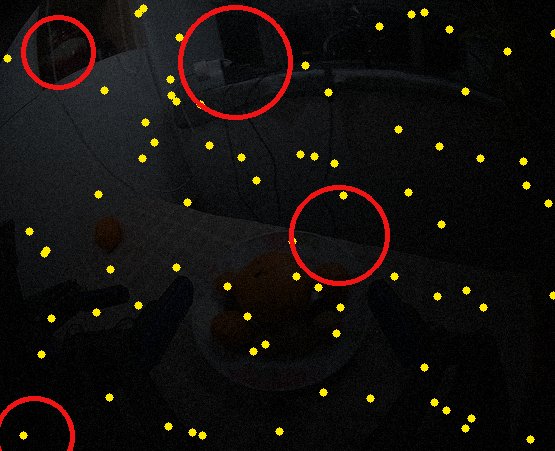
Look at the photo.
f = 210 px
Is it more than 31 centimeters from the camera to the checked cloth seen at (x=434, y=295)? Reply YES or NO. NO.
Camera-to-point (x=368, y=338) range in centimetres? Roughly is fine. 17 centimeters.
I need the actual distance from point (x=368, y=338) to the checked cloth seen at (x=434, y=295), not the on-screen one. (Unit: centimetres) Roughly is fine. 9 centimeters.
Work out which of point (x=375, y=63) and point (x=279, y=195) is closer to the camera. Point (x=375, y=63).
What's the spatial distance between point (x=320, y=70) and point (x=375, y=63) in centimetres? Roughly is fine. 11 centimeters.
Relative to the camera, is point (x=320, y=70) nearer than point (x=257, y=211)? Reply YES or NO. YES.
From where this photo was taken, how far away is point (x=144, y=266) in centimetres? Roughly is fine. 29 centimeters.
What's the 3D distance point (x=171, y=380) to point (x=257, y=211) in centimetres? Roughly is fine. 48 centimeters.
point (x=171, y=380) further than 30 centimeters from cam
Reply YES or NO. NO.
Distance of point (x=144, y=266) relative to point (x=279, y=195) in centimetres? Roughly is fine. 34 centimeters.
